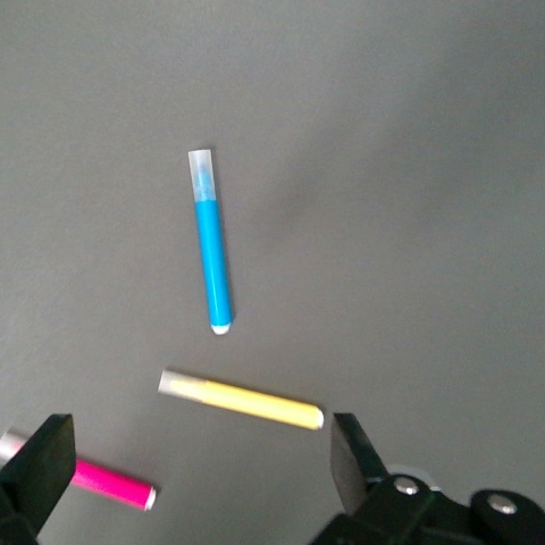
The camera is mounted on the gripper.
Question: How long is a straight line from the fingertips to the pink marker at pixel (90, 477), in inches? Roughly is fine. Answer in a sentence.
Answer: The fingertips are 9 inches from the pink marker at pixel (90, 477).

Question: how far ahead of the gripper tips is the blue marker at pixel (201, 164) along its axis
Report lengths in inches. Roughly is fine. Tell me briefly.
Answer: 6 inches.

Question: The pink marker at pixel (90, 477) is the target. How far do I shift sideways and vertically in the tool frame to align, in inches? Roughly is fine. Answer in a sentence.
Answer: The alignment correction needed for the pink marker at pixel (90, 477) in the gripper's own frame is 4 inches left and 5 inches down.

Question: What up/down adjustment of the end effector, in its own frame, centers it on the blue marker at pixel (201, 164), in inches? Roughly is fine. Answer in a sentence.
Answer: The up/down offset of the blue marker at pixel (201, 164) from the tool axis, in the gripper frame, is 5 inches up.

